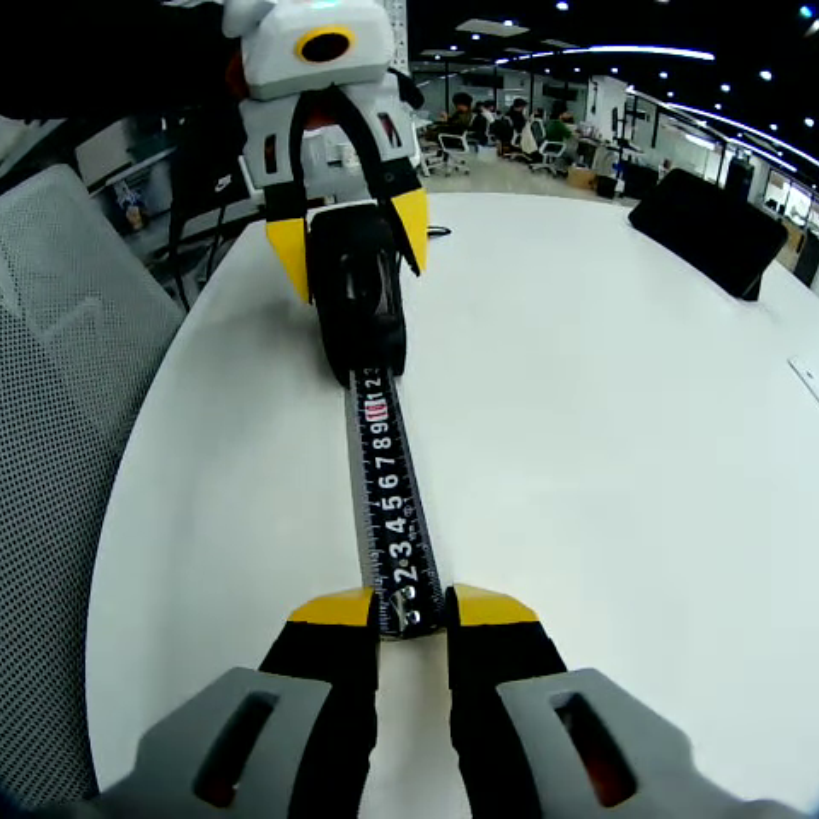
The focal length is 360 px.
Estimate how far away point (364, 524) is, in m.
0.144
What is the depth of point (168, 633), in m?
0.109
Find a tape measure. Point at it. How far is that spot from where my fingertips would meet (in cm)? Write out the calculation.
Where the fingertips would meet: pixel (414, 584), depth ≈ 12.5 cm
Tape measure: pixel (398, 555), depth ≈ 12.0 cm
Forward = object depth - fingertip depth = 12.0 - 12.5 = -0.5 cm
Right of the fingertips ≈ -0.6 cm
Down from the fingertips ≈ -1.4 cm
Straight-line distance = √(forward² + right² + down²) = √((-0.5)² + (-0.6)² + (-1.4)²) = 1.6 cm
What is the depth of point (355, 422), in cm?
16.2
